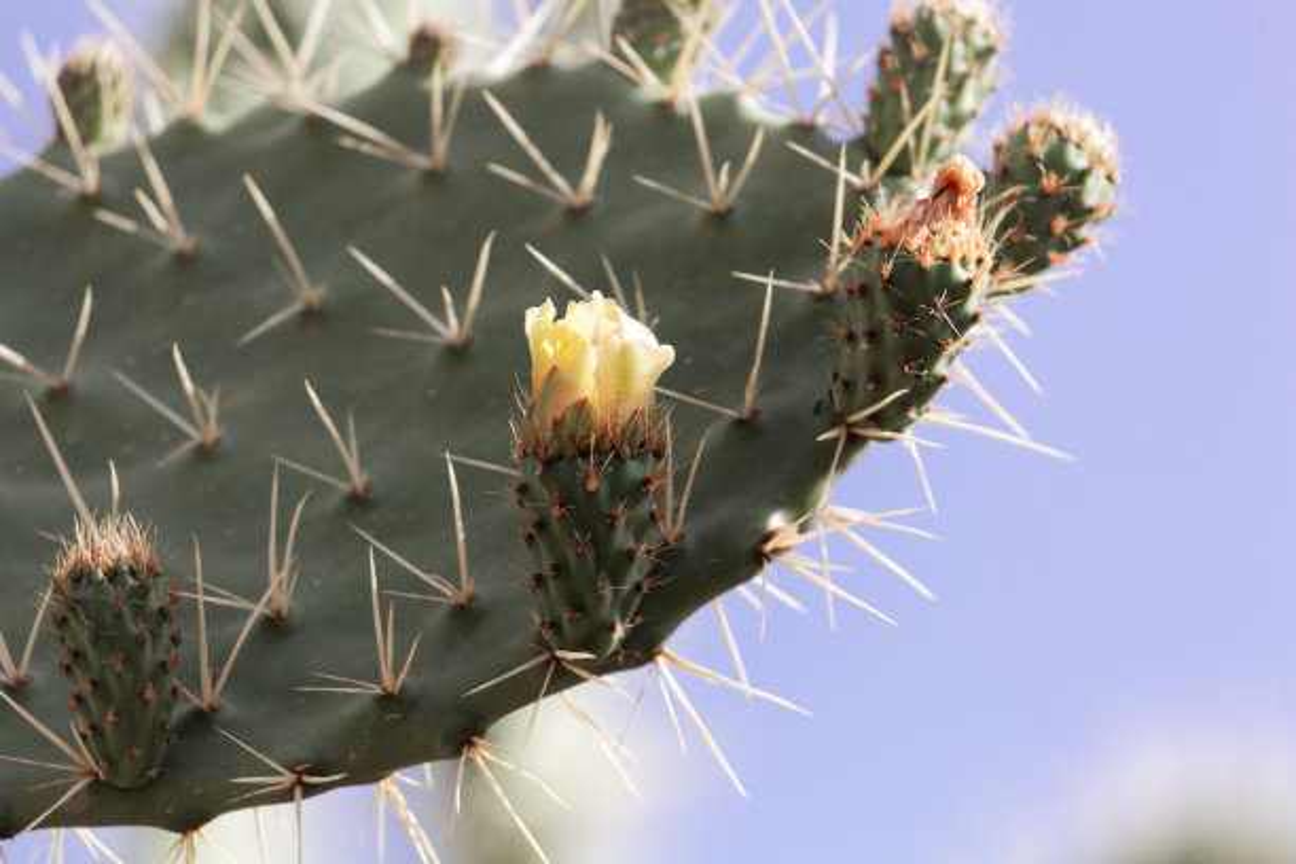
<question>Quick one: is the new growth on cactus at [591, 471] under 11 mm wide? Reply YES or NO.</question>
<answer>NO</answer>
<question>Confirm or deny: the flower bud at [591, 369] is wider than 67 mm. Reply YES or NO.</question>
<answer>NO</answer>
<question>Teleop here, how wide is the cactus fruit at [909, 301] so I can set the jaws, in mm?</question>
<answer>Close to 28 mm.</answer>
